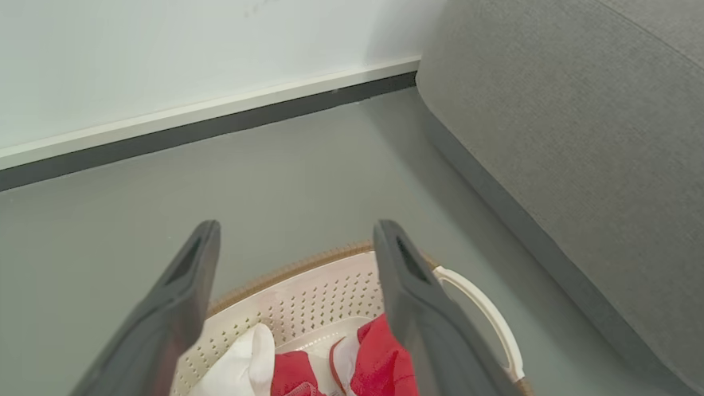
<question>Find the distance between the light grey seat @ column 619, row 115 and the camera. Roughly is fine.</question>
<answer>0.39 metres</answer>
<question>Tell me the distance from the viewpoint to the spot at column 354, row 8. Roughly is fine.</question>
<answer>0.59 metres</answer>
<question>From where this photo was taken, how far away is the spot at column 166, row 211? Roughly is fine.</question>
<answer>0.51 metres</answer>
<question>Can you tell if the spot at column 647, row 111 is closer to the camera than the spot at column 167, row 299? (yes/no)</question>
<answer>no</answer>
<question>How much farther from the camera is the spot at column 263, row 246 than the spot at column 586, row 159? Roughly is fine.</question>
<answer>0.09 metres</answer>
<question>What's the length of the vector from the spot at column 167, row 299 to the light grey seat @ column 619, row 115? Roughly is fine.</question>
<answer>0.44 metres</answer>
